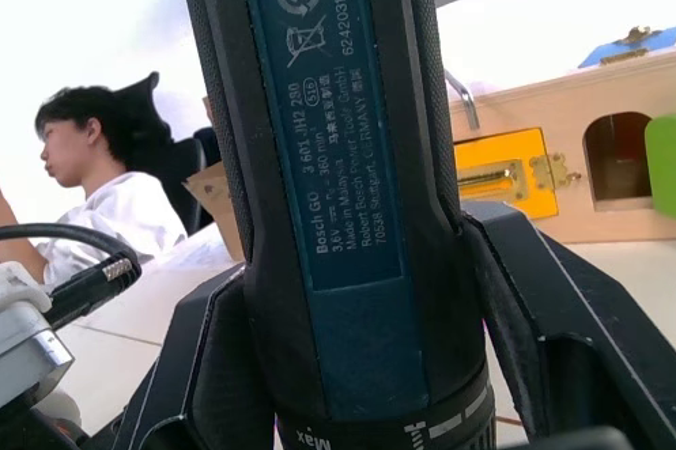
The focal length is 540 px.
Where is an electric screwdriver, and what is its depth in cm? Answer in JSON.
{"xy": [320, 48], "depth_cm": 6.7}
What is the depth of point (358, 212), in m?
0.072
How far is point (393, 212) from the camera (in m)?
0.072
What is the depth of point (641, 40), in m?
0.410
